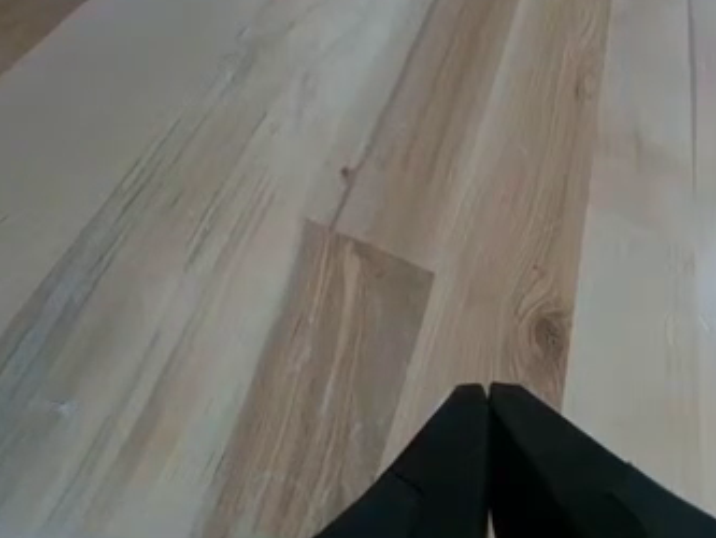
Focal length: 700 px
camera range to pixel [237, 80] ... 22.8 cm
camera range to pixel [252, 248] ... 19.0 cm
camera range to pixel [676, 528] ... 5.8 cm
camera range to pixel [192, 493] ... 14.9 cm
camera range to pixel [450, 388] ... 18.0 cm
